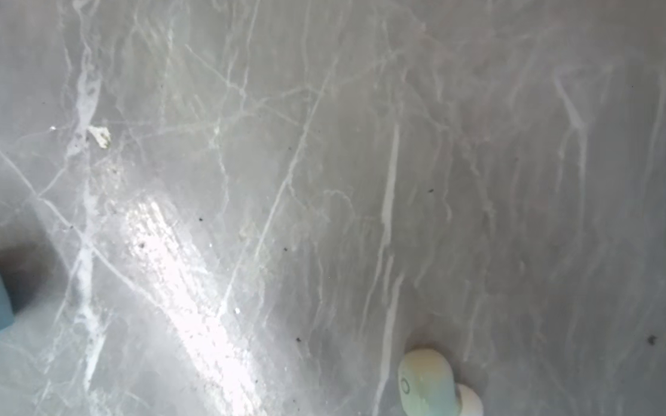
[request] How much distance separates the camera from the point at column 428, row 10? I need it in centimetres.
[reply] 11.4
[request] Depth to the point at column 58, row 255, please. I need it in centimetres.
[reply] 12.7
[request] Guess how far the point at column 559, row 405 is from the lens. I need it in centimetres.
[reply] 12.7
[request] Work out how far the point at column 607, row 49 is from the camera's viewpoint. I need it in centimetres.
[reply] 11.4
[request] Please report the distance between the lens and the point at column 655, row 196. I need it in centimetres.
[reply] 11.8
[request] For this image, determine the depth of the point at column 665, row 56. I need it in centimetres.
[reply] 11.4
